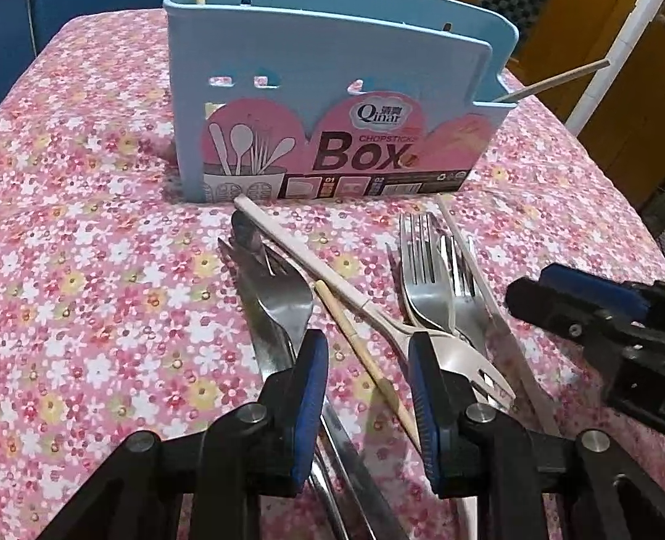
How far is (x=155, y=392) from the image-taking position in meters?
0.14

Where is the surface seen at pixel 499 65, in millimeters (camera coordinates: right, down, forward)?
(104, -131, 199)

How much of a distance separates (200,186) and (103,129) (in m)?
0.10

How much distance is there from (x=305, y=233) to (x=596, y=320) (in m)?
0.14

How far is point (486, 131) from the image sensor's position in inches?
7.88

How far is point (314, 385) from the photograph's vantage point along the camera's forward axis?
9.8 cm

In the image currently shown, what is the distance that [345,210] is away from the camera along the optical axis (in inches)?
8.24

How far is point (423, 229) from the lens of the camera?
210 millimetres

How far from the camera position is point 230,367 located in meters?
0.15

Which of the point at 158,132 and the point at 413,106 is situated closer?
the point at 413,106

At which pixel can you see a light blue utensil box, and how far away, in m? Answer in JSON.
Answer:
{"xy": [337, 95], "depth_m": 0.156}

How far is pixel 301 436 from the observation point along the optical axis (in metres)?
0.08

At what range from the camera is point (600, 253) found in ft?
0.74

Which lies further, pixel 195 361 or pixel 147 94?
pixel 147 94

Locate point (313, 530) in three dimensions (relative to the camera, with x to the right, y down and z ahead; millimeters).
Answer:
(-10, 97, 117)

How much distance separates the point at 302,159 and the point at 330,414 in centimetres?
12.1

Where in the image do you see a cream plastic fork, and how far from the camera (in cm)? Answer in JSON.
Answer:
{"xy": [374, 310], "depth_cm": 17.0}

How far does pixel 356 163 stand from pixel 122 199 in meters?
0.13

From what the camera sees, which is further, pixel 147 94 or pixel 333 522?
pixel 147 94
